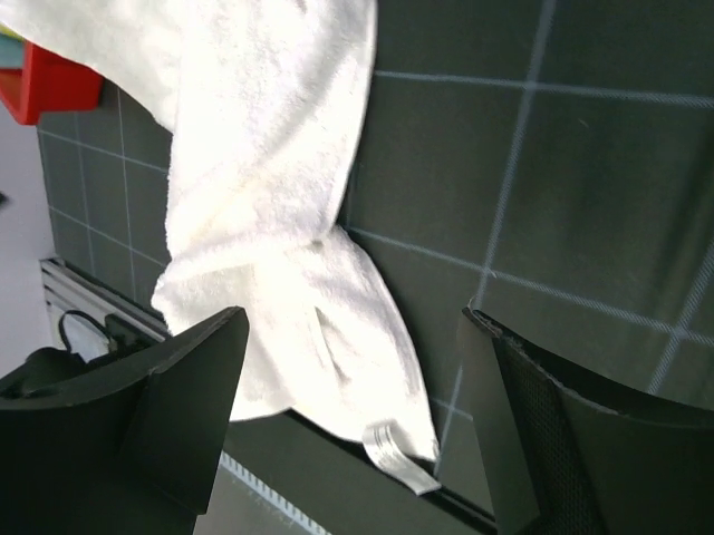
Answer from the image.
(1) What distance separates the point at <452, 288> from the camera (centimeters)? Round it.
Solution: 29
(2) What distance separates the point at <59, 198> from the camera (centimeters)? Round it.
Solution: 61
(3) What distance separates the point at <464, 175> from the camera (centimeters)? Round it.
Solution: 27
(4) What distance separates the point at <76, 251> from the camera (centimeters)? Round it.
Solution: 62
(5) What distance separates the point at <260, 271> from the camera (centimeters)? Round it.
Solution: 33
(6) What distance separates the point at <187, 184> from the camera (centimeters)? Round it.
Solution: 33
